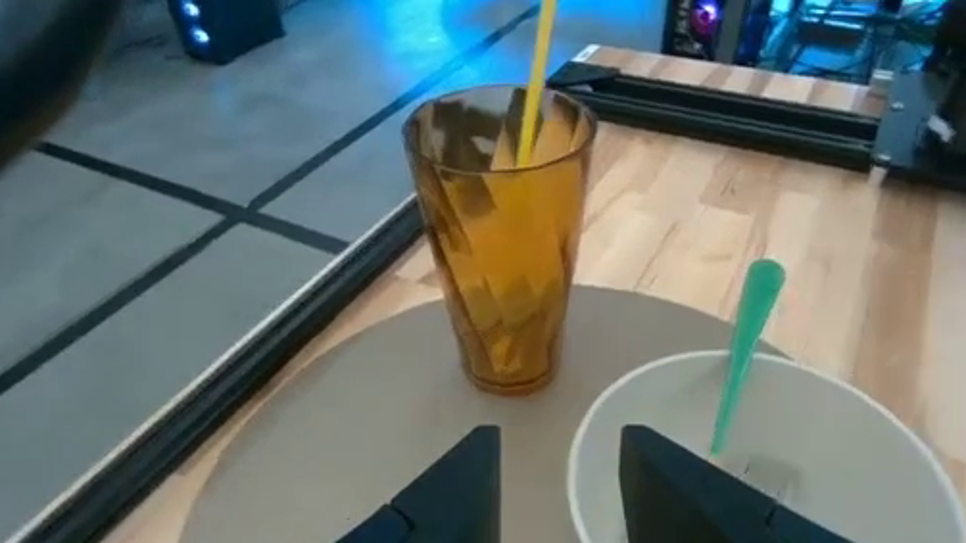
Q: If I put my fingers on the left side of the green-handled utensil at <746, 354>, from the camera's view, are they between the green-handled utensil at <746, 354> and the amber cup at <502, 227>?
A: Yes.
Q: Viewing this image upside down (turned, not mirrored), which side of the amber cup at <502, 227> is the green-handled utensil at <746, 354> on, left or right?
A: Left.
